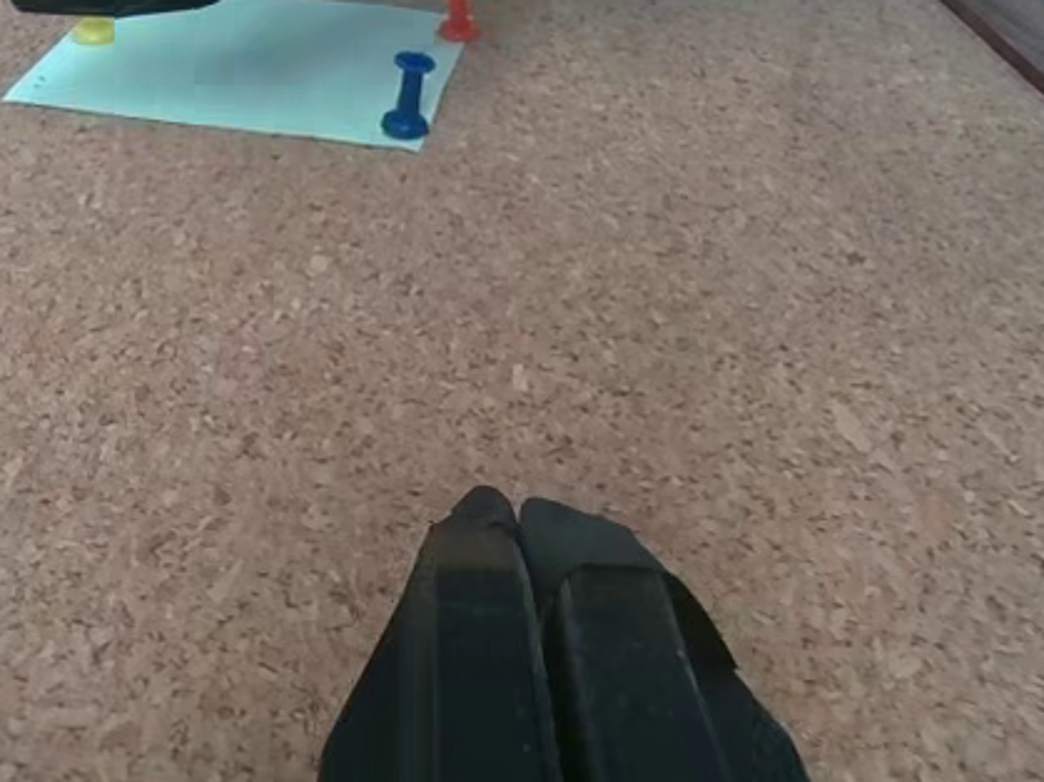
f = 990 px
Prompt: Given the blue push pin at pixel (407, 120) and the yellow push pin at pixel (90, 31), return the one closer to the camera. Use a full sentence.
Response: Of the blue push pin at pixel (407, 120) and the yellow push pin at pixel (90, 31), the one in front from the camera's view is the blue push pin.

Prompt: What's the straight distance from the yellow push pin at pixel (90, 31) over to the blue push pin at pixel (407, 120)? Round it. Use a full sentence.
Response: In the real scene, the yellow push pin at pixel (90, 31) and the blue push pin at pixel (407, 120) are separated by 7 cm, point to point.

